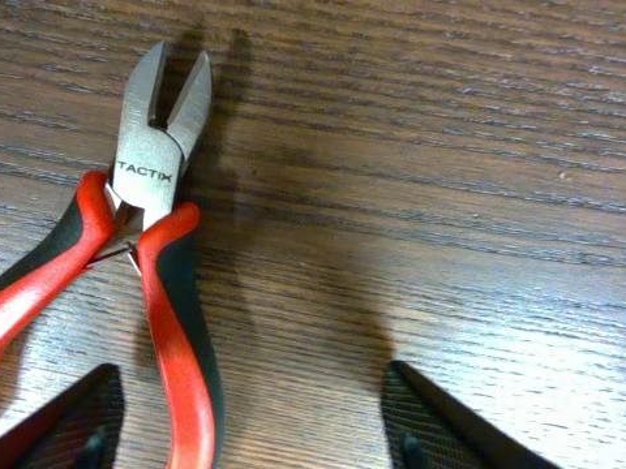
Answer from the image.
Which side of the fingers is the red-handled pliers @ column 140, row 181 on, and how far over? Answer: 2 cm left to line up with the red-handled pliers @ column 140, row 181.
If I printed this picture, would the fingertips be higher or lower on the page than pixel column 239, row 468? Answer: In the picture, the fingertips appear higher than pixel column 239, row 468.
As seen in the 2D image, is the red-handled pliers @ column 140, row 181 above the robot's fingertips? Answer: Yes.
